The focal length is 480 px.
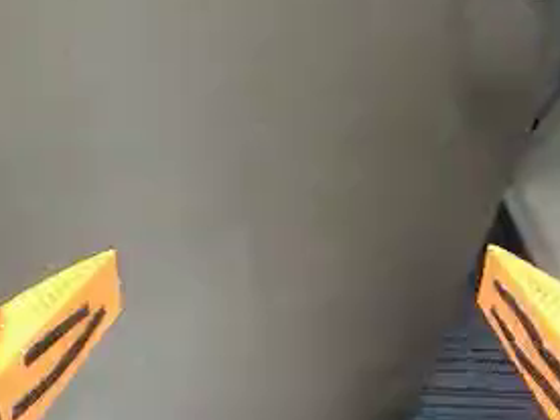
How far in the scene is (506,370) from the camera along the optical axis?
46.46 inches

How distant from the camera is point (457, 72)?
1.342 ft

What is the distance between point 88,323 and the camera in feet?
0.569

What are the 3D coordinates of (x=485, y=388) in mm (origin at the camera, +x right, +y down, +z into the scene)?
(470, 401, 1148)

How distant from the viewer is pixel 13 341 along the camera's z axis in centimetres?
13.4

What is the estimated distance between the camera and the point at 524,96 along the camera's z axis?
18.94 inches

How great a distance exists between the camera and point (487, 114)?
0.472 metres

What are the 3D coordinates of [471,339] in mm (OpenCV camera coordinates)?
(474, 315, 1231)

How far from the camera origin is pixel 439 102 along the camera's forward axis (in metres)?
0.425

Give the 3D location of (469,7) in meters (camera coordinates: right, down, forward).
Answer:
(0.150, -0.161, 0.363)

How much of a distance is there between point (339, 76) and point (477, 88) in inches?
6.38

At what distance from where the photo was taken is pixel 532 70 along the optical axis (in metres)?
0.462

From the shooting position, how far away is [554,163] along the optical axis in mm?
1363
